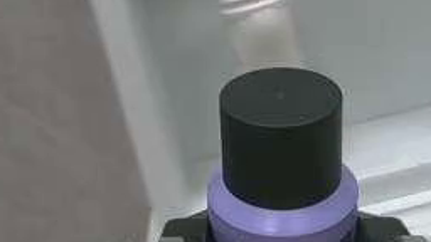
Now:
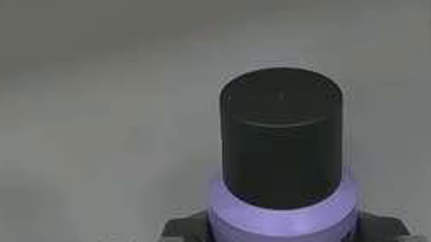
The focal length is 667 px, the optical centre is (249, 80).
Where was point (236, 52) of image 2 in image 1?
out of view
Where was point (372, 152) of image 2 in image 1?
out of view
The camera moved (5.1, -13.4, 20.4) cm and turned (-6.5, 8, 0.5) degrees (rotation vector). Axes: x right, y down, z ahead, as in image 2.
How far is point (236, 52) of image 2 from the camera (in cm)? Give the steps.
Same point in image 1: out of view, so can't triangulate
Depth by eye ≈ 24.9 cm
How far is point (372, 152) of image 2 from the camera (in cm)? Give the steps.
Same point in image 1: out of view, so can't triangulate
Depth by eye ≈ 27.5 cm
